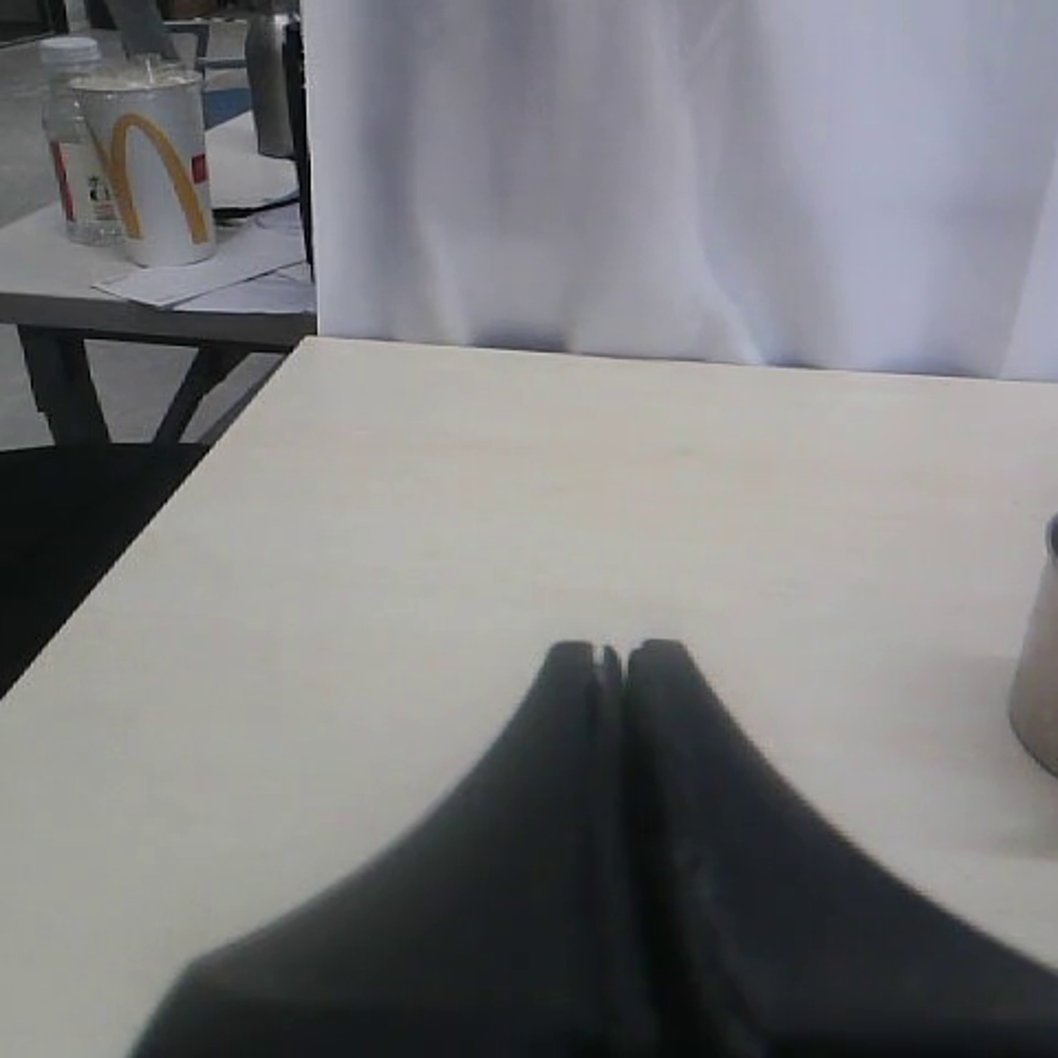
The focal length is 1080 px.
How far does the paper cup at 142,111 sit from the bottle at 69,56? (Unit: inches) Tell me briefly. Around 5.9 in, point to point.
how long the paper cup is? (Unit: inches) Answer in a sentence. It measures roughly 5.6 in.
Guess how far the bottle at 69,56 is from the lens. (Unit: inches) Tell me briefly. Estimated at 34.7 in.
From this vantage point, how far off is the paper cup? (Unit: inches) Tell me briefly. 31.2 in, roughly.
